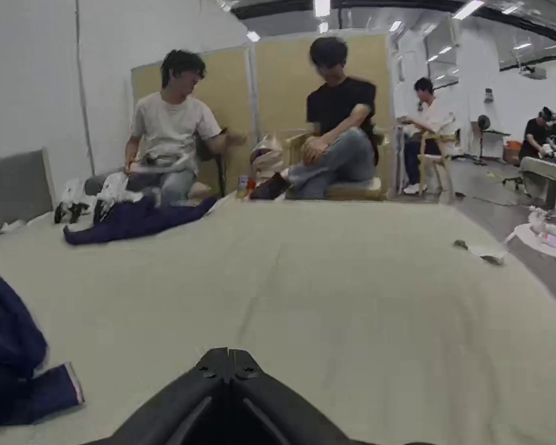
How far away does the spot at (411, 312) sit from the point where this was shot? Use cm. 41 centimetres
How far away does the spot at (386, 436) sit from the point where this was shot? Use cm. 22 centimetres
How far away does the spot at (329, 17) sit from the point where this was shot? Use cm. 576 centimetres
How far away does the spot at (140, 167) sit from the point where this was shot? Use cm. 137 centimetres
How far away does the spot at (281, 55) sit from the point where this was shot? Use cm. 181 centimetres
